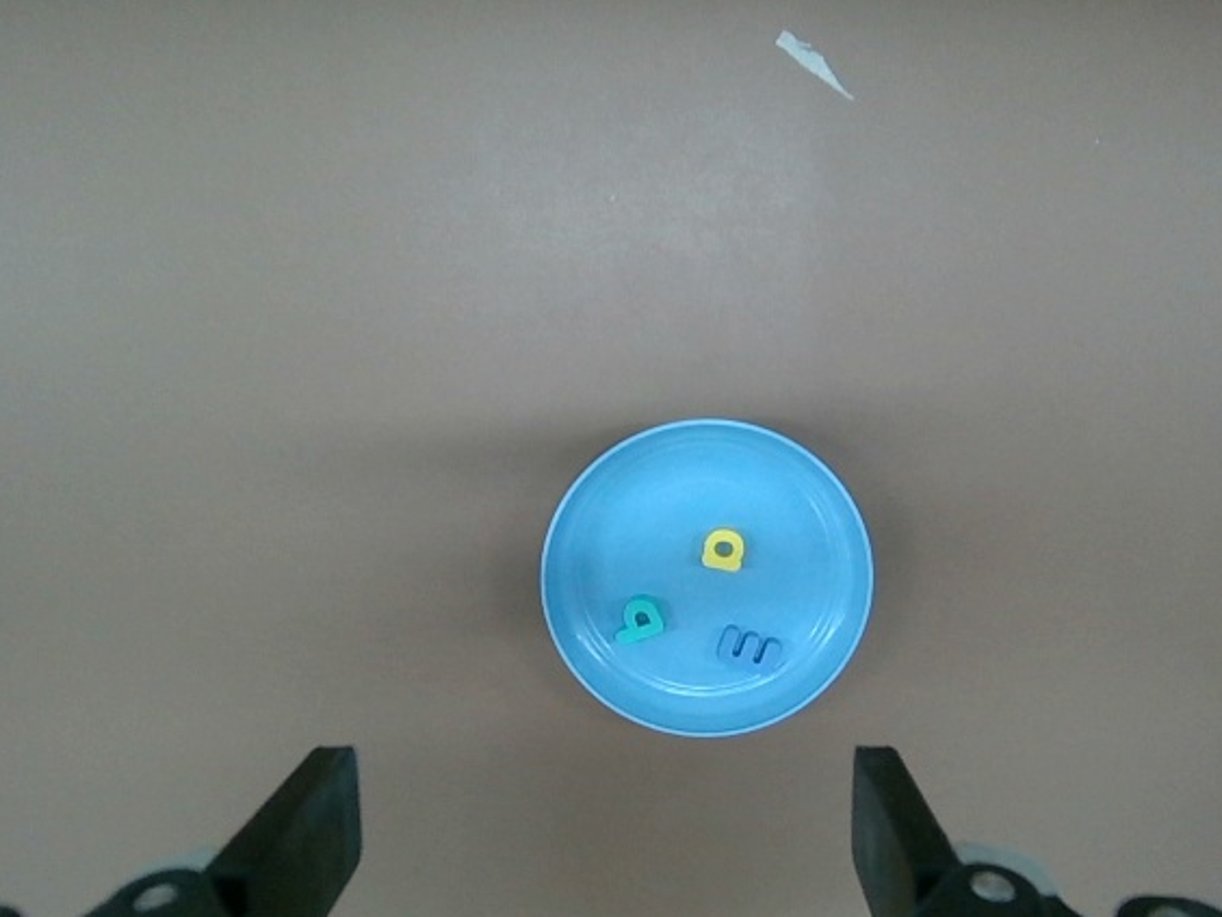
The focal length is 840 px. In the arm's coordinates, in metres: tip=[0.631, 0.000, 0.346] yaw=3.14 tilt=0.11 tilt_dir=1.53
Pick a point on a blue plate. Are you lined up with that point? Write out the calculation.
Blue plate: at (705, 579)
Where the gripper would land: (645, 444)
Offset right in the image ≈ 0.034 m
Offset up in the image ≈ -0.088 m
Image right, in the arm's axes = (cos(yaw), sin(yaw)) = (cos(3.14), sin(3.14)) = (-1.000, 0.002)
Image up, in the arm's axes = (-sin(yaw), cos(yaw)) = (-0.002, -1.000)
Move = offset right × image right + offset up × image up = 0.034 × (-1.000, 0.002) + (-0.088) × (-0.002, -1.000) = (-0.034, 0.088) m
Goal = tip + move = (0.631, 0.000) + (-0.034, 0.088) = (0.597, 0.088) m
Length of the move = √((-0.034)² + 0.088²) = 0.094 m
Lined up (within 0.02 m)? 0.094 ≥ 0.02, so no
